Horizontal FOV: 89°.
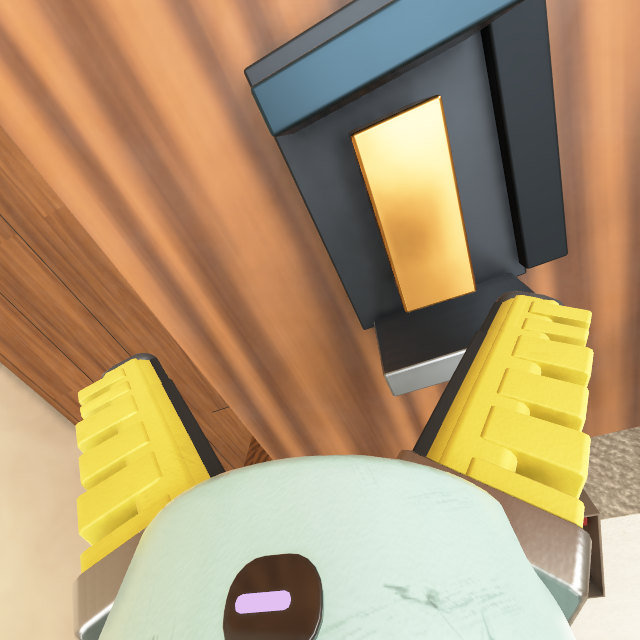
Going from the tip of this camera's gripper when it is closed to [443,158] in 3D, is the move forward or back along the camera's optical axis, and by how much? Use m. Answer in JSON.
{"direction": "forward", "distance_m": 0.028}

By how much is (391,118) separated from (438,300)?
9.3 cm

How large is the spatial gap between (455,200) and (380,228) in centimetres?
3.7

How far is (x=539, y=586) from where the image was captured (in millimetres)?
40

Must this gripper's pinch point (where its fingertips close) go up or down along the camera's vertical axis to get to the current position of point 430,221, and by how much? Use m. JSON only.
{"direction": "up", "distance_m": 0.062}

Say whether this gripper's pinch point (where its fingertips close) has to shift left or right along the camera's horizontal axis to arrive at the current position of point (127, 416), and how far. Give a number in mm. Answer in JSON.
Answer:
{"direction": "left", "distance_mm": 52}

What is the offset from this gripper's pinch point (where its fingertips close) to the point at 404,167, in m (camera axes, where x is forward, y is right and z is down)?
(0.030, 0.037, -0.083)

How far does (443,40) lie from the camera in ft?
0.375

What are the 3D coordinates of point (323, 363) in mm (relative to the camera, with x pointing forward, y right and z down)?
(294, 3, 39)

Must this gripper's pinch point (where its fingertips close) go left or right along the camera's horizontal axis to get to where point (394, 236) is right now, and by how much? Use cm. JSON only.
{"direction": "right", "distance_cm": 3.6}

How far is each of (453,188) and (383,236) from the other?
0.124 feet

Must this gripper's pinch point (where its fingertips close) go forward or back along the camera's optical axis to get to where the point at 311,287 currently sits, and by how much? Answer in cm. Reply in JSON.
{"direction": "forward", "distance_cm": 13.8}

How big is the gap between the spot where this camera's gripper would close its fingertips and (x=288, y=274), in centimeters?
14.4

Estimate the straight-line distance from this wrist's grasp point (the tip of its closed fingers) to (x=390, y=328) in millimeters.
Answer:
121

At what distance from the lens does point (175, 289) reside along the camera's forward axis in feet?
0.860

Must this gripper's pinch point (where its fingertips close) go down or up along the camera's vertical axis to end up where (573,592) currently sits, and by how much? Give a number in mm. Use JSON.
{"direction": "down", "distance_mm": 20}

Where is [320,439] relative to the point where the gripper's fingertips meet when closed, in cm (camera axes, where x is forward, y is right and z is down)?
(22.9, -0.1, 11.4)

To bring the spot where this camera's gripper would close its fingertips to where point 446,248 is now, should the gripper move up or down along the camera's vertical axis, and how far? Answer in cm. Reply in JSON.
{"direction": "up", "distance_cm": 5.0}

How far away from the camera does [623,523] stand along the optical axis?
0.677m

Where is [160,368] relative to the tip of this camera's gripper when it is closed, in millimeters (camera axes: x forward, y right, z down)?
(-11, -54, 2)
